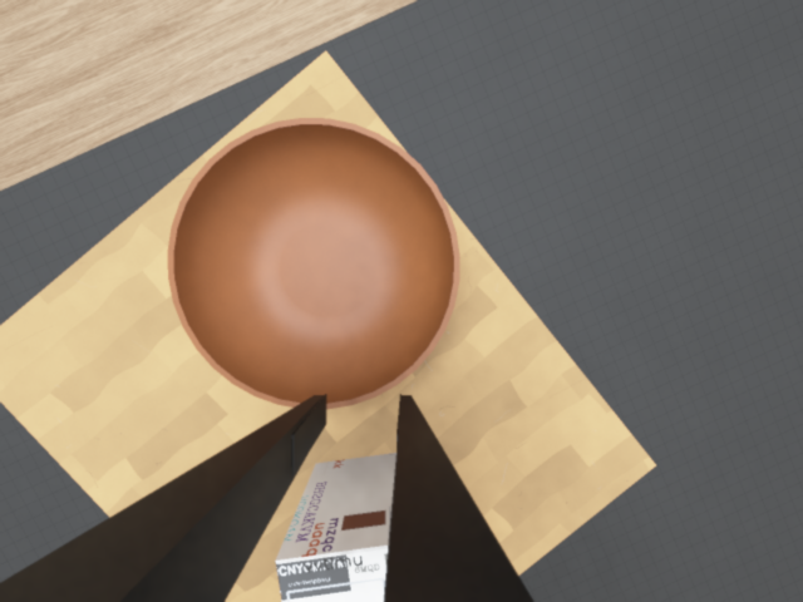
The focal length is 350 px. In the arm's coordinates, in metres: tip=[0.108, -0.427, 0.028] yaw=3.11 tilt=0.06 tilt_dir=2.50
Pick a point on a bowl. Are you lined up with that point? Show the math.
Bowl: at (314, 262)
Going straight down, the gripper lands at: (369, 382)
Gap right in the picture ≈ -0.034 m
Gap up in the picture ≈ 0.065 m
Picture right, in the arm's axes = (cos(yaw), sin(yaw)) = (cos(3.11), sin(3.11)) = (-1.000, 0.032)
Picture up, in the arm's axes = (-sin(yaw), cos(yaw)) = (-0.032, -1.000)
Move = gap right × picture right + gap up × picture up = -0.034 × (-1.000, 0.032) + 0.065 × (-0.032, -1.000) = (0.032, -0.066) m
Goal = tip + move = (0.108, -0.427) + (0.032, -0.066) = (0.140, -0.493) m
Length of the move = √(0.032² + (-0.066)²) = 0.073 m
Lined up (within 0.02 m)? 0.073 ≥ 0.02, so no
